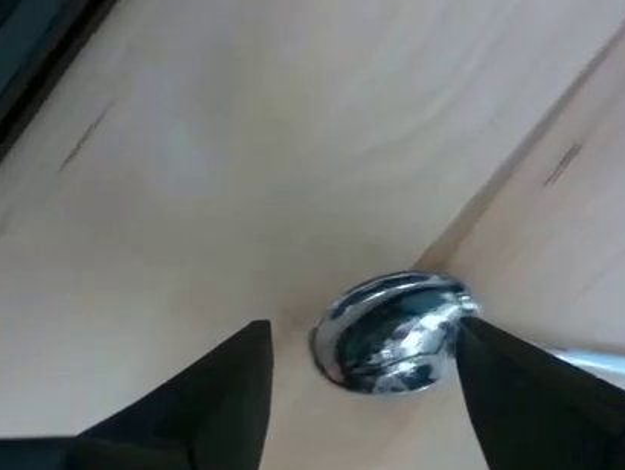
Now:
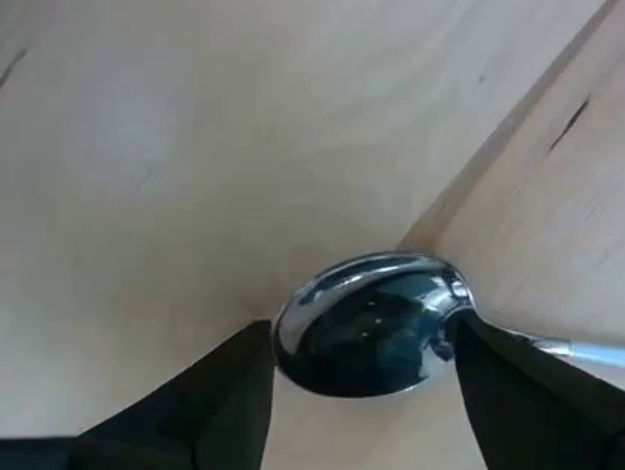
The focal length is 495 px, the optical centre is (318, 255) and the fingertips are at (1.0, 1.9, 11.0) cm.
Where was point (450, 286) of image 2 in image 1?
[459, 300]
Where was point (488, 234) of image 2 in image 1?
[494, 254]
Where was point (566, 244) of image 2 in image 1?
[564, 263]
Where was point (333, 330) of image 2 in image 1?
[360, 340]
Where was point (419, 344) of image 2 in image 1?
[431, 350]
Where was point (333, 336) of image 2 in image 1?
[360, 345]
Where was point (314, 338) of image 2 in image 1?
[346, 347]
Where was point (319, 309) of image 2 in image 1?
[348, 322]
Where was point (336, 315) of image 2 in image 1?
[362, 327]
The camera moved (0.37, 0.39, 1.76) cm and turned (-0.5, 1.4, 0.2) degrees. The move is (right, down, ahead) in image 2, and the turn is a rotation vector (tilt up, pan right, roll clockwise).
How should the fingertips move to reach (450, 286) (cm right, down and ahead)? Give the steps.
Match in image 1: (459, 300)
Lens distortion: small
With the camera's turn undone = (459, 300) rotated by (0.5, -1.4, -0.2) degrees = (446, 295)
Disparity in y = 295 − 286 = 9 px, too small to triangulate
Depth by eye ≈ 10.6 cm
Right of the camera = (x − centre x) × depth ÷ focal length = (450 − 318) × 10.6 ÷ 495 = 2.8 cm
Down from the camera = (y − centre y) × depth ÷ focal length = (286 − 255) × 10.6 ÷ 495 = 0.7 cm
From the fingertips = (right, down, depth) − fingertips = (2.8, 0.7, 10.6) − (1.0, 1.9, 11.0) = (1.8, -1.2, -0.4) cm
Between the fingers? maybe
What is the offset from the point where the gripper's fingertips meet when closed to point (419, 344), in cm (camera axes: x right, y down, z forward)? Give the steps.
Match in image 1: (431, 350)
Lens distortion: small
With the camera's turn undone = (431, 350) rotated by (0.5, -1.4, -0.2) degrees = (418, 345)
Disparity in x = 418 − 419 = -1 px, too small to triangulate
Depth by eye ≈ 10.6 cm
Right of the camera = (x − centre x) × depth ÷ focal length = (419 − 318) × 10.6 ÷ 495 = 2.2 cm
Down from the camera = (y − centre y) × depth ÷ focal length = (344 − 255) × 10.6 ÷ 495 = 1.9 cm
From the fingertips = (right, down, depth) − fingertips = (2.2, 1.9, 10.6) − (1.0, 1.9, 11.0) = (1.2, 0.0, -0.4) cm
Between the fingers? yes
